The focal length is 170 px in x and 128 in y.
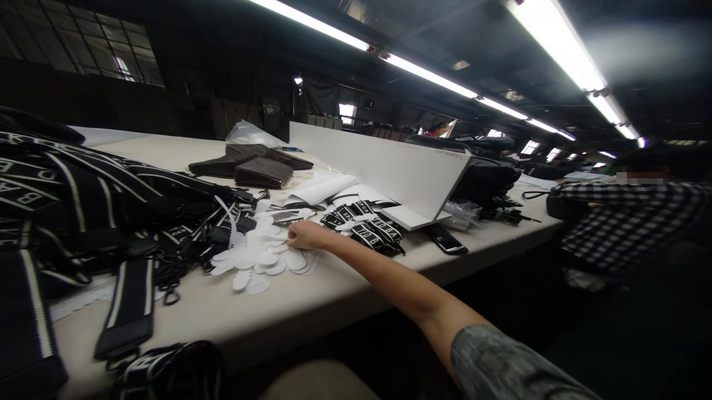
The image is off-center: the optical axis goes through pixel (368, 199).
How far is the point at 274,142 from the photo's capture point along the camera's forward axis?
1455mm

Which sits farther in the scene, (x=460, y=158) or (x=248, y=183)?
(x=248, y=183)

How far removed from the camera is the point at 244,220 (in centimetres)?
41.4

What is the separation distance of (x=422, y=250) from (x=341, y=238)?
0.249 meters

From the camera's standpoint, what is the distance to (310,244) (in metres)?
0.330

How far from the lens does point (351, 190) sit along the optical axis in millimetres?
624

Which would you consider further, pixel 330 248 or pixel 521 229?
pixel 521 229

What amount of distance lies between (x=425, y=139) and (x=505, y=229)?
1076 mm

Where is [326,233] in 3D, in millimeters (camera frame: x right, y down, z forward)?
(-80, 85, 331)

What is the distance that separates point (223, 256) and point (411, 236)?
0.447 m

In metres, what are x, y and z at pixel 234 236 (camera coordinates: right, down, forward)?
(-0.276, 0.100, 0.359)

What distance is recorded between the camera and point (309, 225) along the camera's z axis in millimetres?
358

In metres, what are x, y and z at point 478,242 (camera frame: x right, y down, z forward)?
(0.345, 0.178, 0.544)

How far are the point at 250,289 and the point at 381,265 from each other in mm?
220

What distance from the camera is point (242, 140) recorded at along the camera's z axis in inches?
54.00

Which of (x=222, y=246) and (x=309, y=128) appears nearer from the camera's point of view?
(x=222, y=246)

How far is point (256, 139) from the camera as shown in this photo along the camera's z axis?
1371 mm

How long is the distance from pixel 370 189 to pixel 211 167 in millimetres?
613

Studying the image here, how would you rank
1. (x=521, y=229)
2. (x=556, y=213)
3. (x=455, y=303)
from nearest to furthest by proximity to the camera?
(x=455, y=303) → (x=521, y=229) → (x=556, y=213)

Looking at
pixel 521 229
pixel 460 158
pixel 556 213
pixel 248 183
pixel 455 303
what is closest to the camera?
pixel 455 303

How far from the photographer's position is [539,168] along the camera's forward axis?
301.5cm

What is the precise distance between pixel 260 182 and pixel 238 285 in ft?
1.593

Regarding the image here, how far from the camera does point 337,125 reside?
4.449 metres
